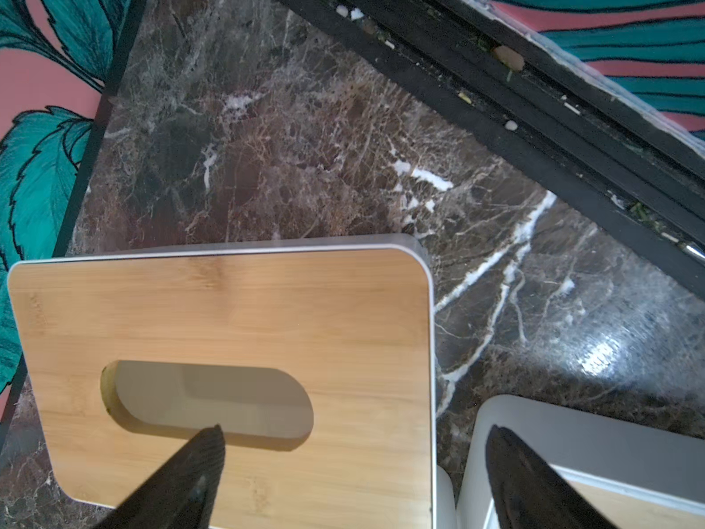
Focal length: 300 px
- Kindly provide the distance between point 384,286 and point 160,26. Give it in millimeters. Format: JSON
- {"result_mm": 248}
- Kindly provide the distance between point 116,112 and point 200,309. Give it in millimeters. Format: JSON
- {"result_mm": 207}
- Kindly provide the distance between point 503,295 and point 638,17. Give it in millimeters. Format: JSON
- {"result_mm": 148}
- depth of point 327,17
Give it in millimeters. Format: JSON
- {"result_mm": 194}
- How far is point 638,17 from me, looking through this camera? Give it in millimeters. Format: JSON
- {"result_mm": 154}
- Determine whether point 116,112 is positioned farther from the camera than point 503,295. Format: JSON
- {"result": true}
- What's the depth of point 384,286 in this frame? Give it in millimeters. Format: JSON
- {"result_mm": 110}
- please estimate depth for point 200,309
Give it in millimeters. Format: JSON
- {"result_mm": 129}
